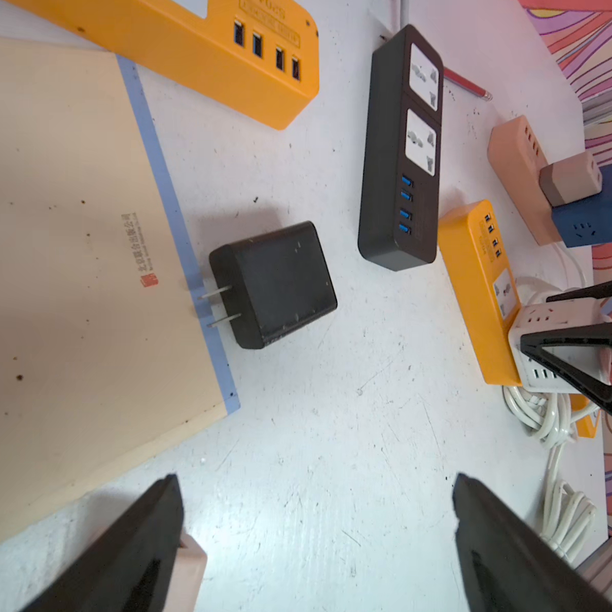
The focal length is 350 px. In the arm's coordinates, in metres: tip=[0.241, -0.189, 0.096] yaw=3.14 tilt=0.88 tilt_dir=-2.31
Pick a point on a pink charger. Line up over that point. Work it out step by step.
Pink charger: pixel (192, 567)
Where the gripper would land: (198, 441)
Error right in the image ~ -0.009 m
Error up in the image ~ -0.039 m
Image right, in the arm's axes = (cos(yaw), sin(yaw)) = (cos(3.14), sin(3.14)) = (-1.000, 0.002)
Image up, in the arm's axes = (-sin(yaw), cos(yaw)) = (-0.002, -1.000)
Move = error right * image right + error up * image up = -0.009 * (-1.000, 0.002) + (-0.039) * (-0.002, -1.000) = (0.009, 0.039) m
New position = tip + move = (0.241, -0.189) + (0.009, 0.039) = (0.250, -0.150) m
Length of the move = sqrt(0.009**2 + 0.039**2) = 0.040 m
Lined up already (within 0.02 m)? 0.040 >= 0.02, so no
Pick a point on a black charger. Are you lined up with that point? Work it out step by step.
Black charger: pixel (272, 284)
Where the gripper would land: (198, 441)
Error right in the image ~ 0.023 m
Error up in the image ~ 0.068 m
Image right, in the arm's axes = (cos(yaw), sin(yaw)) = (cos(3.14), sin(3.14)) = (-1.000, 0.002)
Image up, in the arm's axes = (-sin(yaw), cos(yaw)) = (-0.002, -1.000)
Move = error right * image right + error up * image up = 0.023 * (-1.000, 0.002) + 0.068 * (-0.002, -1.000) = (-0.023, -0.068) m
New position = tip + move = (0.241, -0.189) + (-0.023, -0.068) = (0.218, -0.257) m
Length of the move = sqrt((-0.023)**2 + (-0.068)**2) = 0.072 m
Lined up (within 0.02 m)? 0.072 >= 0.02, so no
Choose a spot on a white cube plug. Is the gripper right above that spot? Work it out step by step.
White cube plug: pixel (550, 320)
Where the gripper would land: (198, 441)
Error right in the image ~ 0.261 m
Error up in the image ~ 0.061 m
Image right, in the arm's axes = (cos(yaw), sin(yaw)) = (cos(3.14), sin(3.14)) = (-1.000, 0.002)
Image up, in the arm's axes = (-sin(yaw), cos(yaw)) = (-0.002, -1.000)
Move = error right * image right + error up * image up = 0.261 * (-1.000, 0.002) + 0.061 * (-0.002, -1.000) = (-0.261, -0.060) m
New position = tip + move = (0.241, -0.189) + (-0.261, -0.060) = (-0.020, -0.249) m
Length of the move = sqrt((-0.261)**2 + (-0.060)**2) = 0.268 m
Lined up (within 0.02 m)? 0.268 >= 0.02, so no
